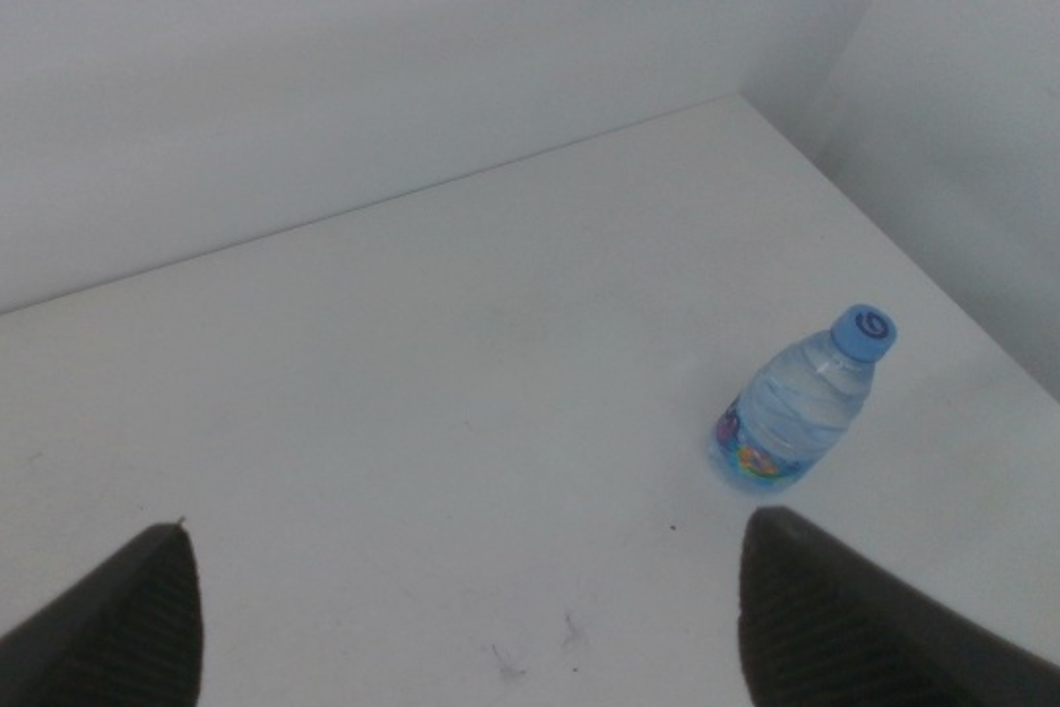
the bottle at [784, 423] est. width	0.059 metres.
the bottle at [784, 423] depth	0.543 metres.
